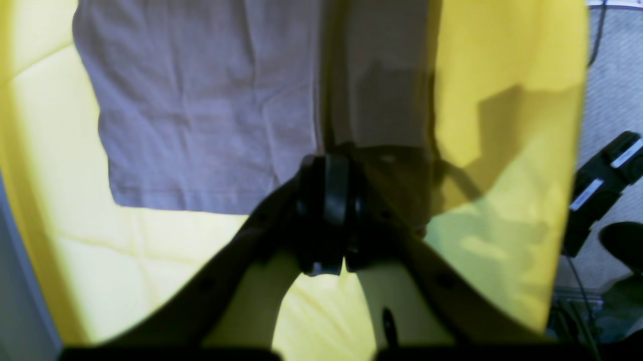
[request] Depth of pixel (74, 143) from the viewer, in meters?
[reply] Maybe 0.283 meters.
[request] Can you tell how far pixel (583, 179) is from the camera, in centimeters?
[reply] Somewhere near 75.7 centimeters.
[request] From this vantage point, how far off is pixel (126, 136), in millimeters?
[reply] It's about 250 millimeters away.
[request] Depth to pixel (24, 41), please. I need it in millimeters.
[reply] 266 millimeters or so.
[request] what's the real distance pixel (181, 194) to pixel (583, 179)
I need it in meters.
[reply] 0.994 meters
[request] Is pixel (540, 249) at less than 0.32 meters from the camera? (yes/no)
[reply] Yes.
